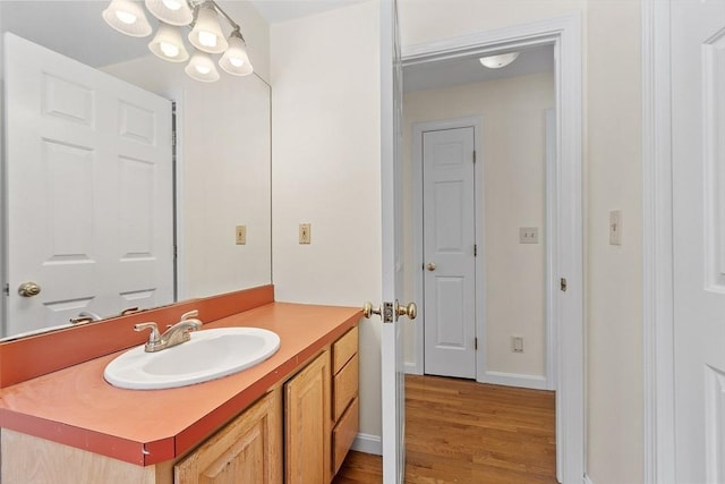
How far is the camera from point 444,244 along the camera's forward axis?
2.59 meters

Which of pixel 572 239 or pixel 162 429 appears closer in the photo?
pixel 162 429

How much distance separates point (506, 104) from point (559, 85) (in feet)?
3.64

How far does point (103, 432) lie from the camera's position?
0.57 m

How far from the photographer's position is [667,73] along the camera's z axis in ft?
2.86

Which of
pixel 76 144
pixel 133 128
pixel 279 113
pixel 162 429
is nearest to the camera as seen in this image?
pixel 162 429

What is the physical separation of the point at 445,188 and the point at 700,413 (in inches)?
79.1

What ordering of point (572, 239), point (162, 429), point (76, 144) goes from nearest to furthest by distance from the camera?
point (162, 429)
point (76, 144)
point (572, 239)

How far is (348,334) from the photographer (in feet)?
4.89

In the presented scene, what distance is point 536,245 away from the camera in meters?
2.36

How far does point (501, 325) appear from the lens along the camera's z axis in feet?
8.02

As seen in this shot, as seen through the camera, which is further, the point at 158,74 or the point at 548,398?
the point at 548,398

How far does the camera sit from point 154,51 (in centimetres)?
113

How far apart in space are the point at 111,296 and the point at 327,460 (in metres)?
0.98

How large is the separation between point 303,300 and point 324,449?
755mm

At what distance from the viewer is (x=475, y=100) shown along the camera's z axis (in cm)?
251

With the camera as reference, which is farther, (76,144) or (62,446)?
(76,144)

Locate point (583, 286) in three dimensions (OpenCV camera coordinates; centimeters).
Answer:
(94, 19, 136)

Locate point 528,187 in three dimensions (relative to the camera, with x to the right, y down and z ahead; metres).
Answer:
(1.23, -0.40, 2.37)

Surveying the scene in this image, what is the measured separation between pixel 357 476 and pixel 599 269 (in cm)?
140

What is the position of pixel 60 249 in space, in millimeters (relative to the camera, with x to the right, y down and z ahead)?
(-827, 22, 879)

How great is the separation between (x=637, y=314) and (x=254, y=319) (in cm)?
140

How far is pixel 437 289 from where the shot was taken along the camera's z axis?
2604 mm
